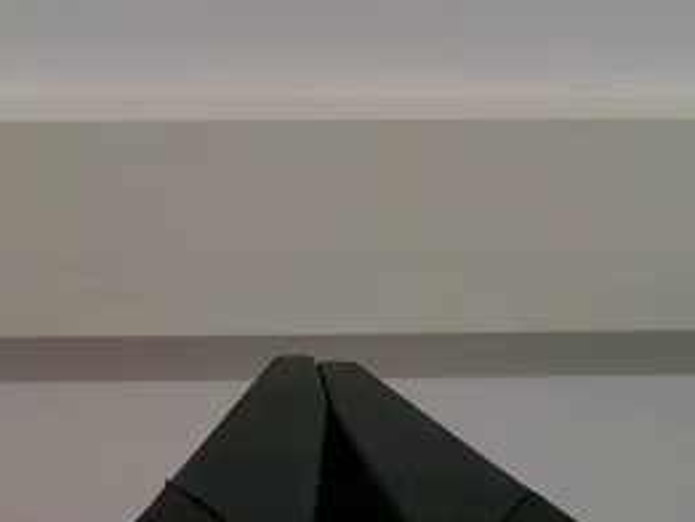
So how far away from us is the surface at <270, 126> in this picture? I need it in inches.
8.8 in
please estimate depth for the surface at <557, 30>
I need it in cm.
21.1 cm
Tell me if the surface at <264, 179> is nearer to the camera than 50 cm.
yes
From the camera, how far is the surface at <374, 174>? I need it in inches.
8.6 in
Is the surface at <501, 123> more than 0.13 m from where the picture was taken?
yes
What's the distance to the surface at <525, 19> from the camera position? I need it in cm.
21.2 cm
